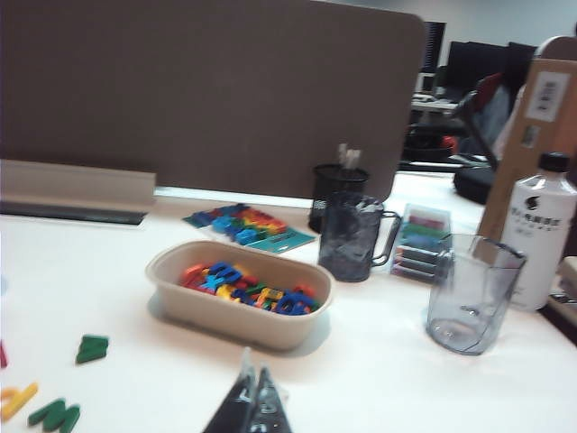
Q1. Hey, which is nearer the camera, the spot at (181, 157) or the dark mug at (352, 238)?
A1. dark mug at (352, 238)

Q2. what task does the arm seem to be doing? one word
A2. sorting

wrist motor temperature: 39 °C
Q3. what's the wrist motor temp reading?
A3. 39 °C

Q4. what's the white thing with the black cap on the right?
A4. a bottle

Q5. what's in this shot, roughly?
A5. A gripper over a white tabletop with a container of colourful plastic pieces, some loose ones, and a few cups and a bottle behind.

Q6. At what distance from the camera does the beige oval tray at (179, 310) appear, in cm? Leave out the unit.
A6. 39.9

